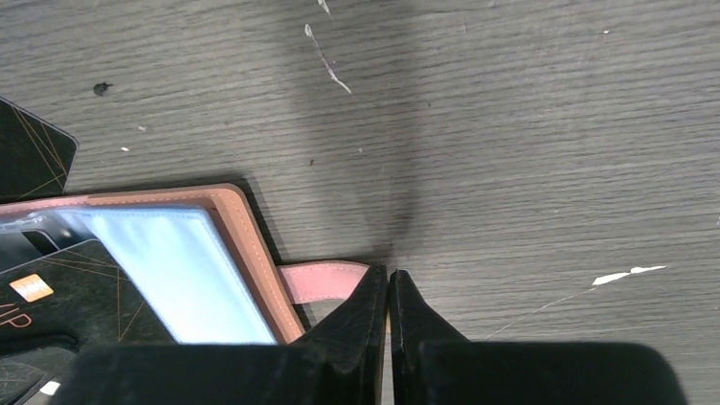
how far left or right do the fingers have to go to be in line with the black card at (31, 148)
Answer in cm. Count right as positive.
-12.0
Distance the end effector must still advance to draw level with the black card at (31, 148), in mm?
26
